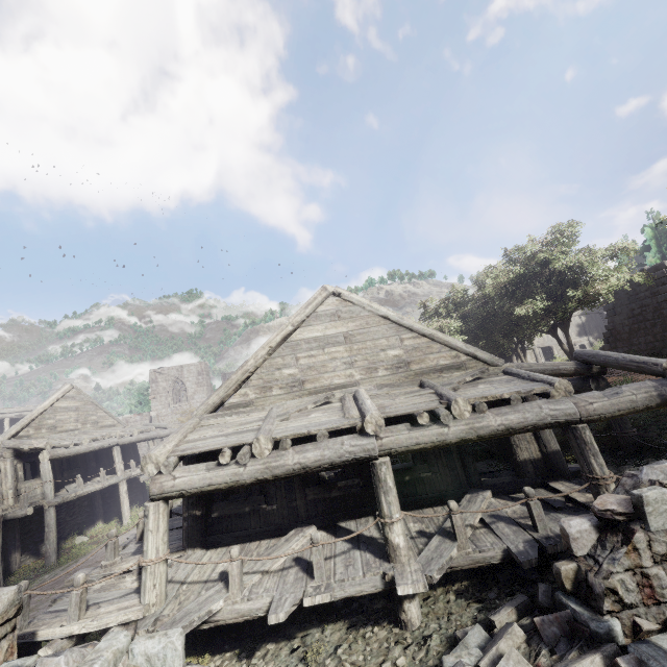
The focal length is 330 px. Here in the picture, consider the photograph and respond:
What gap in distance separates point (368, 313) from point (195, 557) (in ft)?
24.1

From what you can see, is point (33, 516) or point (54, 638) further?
point (33, 516)

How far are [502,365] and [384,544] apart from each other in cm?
555

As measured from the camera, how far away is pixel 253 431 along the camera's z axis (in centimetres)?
734

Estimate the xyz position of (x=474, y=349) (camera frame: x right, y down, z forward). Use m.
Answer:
(3.94, 0.45, 9.31)

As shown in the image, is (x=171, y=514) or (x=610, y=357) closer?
(x=610, y=357)

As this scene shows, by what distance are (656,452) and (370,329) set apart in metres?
7.51

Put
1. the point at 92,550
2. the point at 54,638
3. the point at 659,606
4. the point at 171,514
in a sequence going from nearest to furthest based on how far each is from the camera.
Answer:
the point at 659,606
the point at 54,638
the point at 171,514
the point at 92,550

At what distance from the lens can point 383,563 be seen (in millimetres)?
6148

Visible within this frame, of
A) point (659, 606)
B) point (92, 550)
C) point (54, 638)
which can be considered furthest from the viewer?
point (92, 550)

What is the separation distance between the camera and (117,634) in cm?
445

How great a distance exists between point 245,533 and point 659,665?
7430mm

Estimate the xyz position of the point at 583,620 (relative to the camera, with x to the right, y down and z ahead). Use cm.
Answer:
(312, 358, 416)

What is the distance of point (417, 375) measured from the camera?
9.27 metres

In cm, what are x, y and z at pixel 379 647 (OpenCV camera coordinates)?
(78, 530, 563)

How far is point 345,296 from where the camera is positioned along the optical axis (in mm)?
9602

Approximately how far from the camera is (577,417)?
6.71 meters

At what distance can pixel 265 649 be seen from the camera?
21.7 feet

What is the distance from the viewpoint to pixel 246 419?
27.8ft

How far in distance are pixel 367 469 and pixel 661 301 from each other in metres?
20.8

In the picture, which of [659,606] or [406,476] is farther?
[406,476]

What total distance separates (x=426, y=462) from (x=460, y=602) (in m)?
3.10

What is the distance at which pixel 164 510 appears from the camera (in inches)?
257
